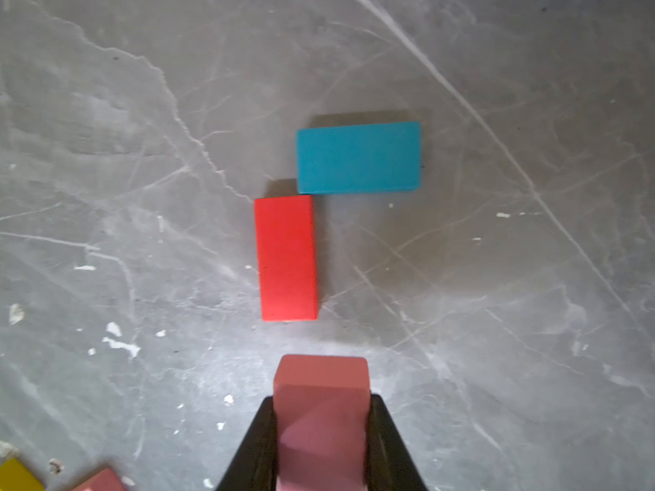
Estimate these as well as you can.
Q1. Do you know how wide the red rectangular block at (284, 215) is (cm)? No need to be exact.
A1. 3cm

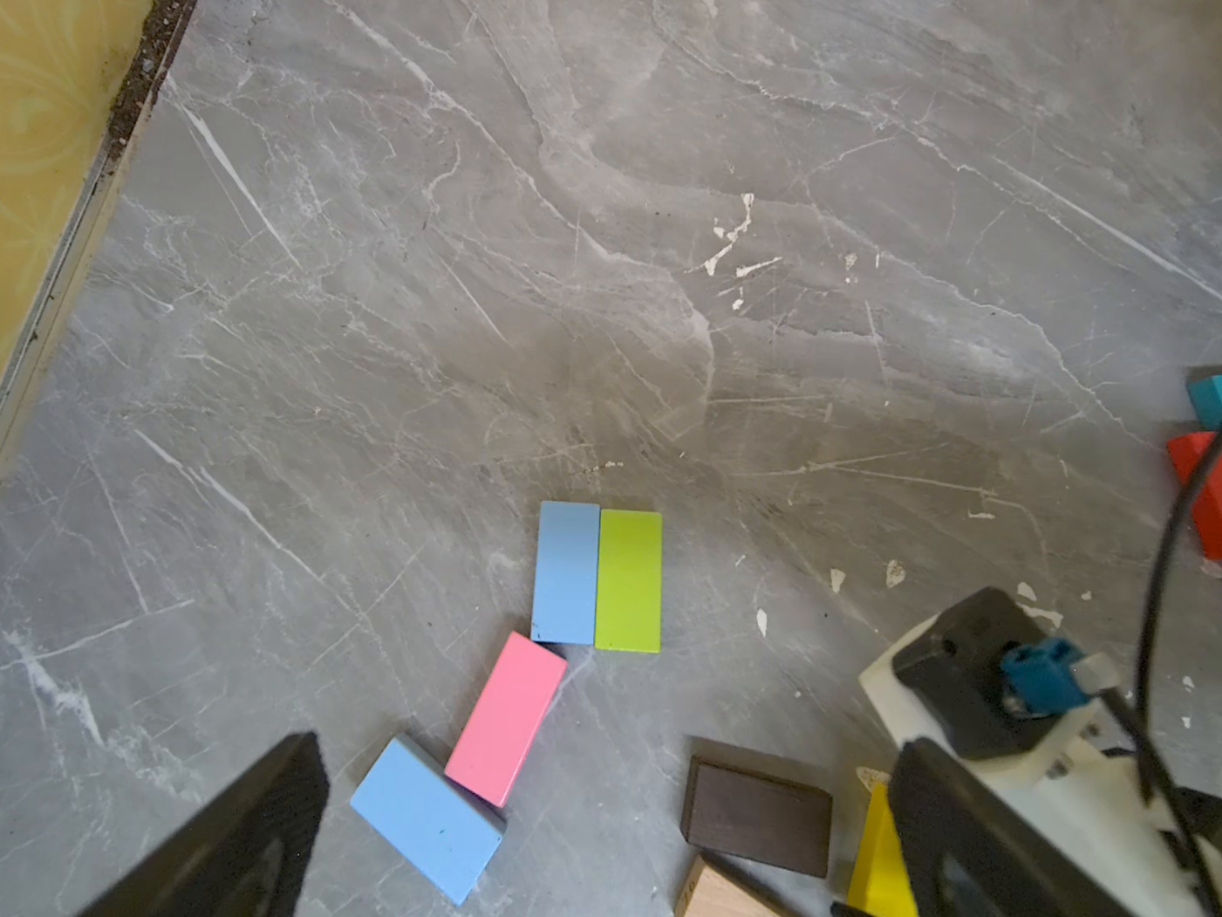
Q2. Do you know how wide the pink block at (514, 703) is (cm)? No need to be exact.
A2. 3cm

